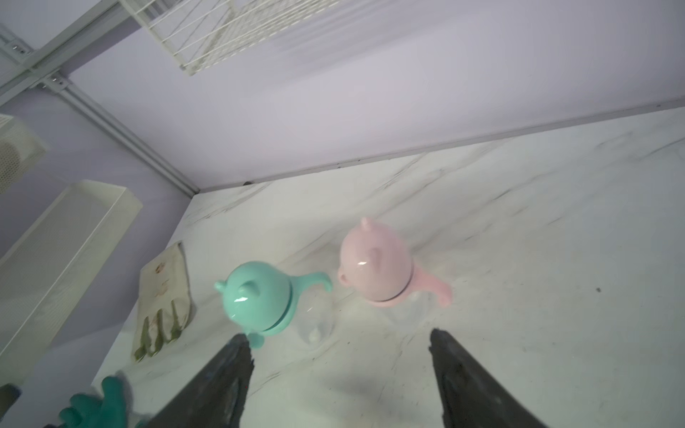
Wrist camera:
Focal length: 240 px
- left shift needed to align gripper with the pink cap? Write 1 for yes and 0 for no.
- 0
- which way to nudge the arm for the bottle at x=272, y=300, left or right
Tell me briefly.
- left
- How far is the pink cap beyond where the jaws currently end, along the gripper axis? Use cm. Tell me briefly.
- Looks like 10 cm.
- If the gripper moves 8 cm in the direction it points, is it still short of the bottle at x=272, y=300, or not? Write 1 for yes and 0 for no.
- 1
